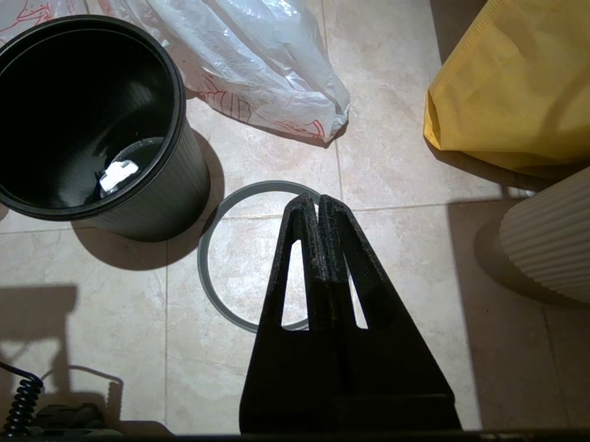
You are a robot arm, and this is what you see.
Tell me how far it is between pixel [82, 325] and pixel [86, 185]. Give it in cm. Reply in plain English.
Roughly 23.4 cm.
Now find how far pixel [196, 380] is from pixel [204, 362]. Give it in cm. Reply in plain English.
Approximately 3.0 cm.
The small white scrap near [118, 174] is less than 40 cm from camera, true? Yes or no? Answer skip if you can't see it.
no
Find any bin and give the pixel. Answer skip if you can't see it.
[76, 116]
